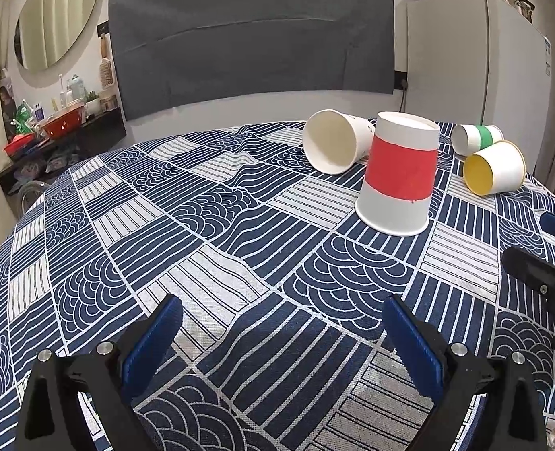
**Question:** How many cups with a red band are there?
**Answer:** Just one

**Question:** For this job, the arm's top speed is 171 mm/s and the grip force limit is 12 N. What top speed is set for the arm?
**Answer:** 171 mm/s

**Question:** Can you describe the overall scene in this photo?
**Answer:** A table covered with a navy and white patterned cloth holds several paper cups, some upright and some on their sides. Dark gripper fingers with blue pads reach in from the bottom edge. Behind the table are a dark hanging sheet, a round mirror and a cluttered shelf.

**Question:** Work out which of pixel (90, 293) and pixel (456, 130) is closer to the camera.
**Answer:** Pixel (90, 293), it seems.

**Question:** Which is at a greater distance from the camera, the patterned tablecloth at (209, 223) or pixel (177, 383)?
**Answer:** The more distant is the patterned tablecloth at (209, 223).

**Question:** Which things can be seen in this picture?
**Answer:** Paper cups, a patterned cloth, gripper fingers, a dark hanging sheet, a mirror and a shelf of assorted items are in view.

**Question:** Find the distance between pixel (444, 383) and the camera. [centimetres]
**Answer:** 5.2 centimetres or so.

